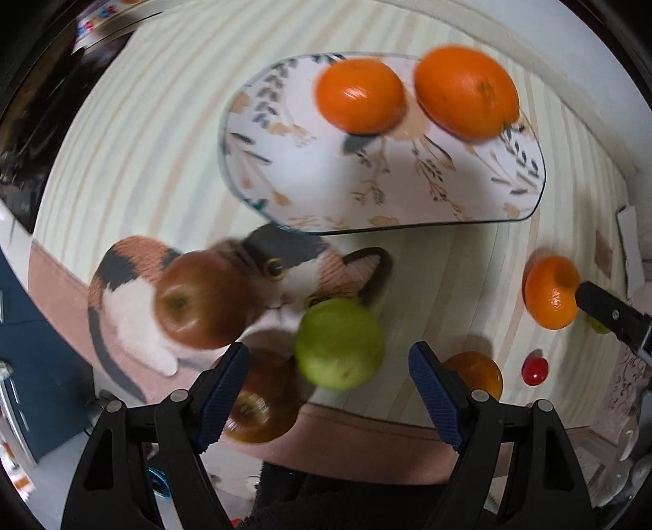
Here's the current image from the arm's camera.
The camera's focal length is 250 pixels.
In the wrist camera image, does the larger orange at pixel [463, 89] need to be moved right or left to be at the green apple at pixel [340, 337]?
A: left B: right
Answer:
A: left
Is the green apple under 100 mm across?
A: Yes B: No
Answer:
A: Yes
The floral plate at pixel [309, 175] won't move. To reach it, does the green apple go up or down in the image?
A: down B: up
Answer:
B: up
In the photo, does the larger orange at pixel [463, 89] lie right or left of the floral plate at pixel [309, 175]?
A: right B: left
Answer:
A: right
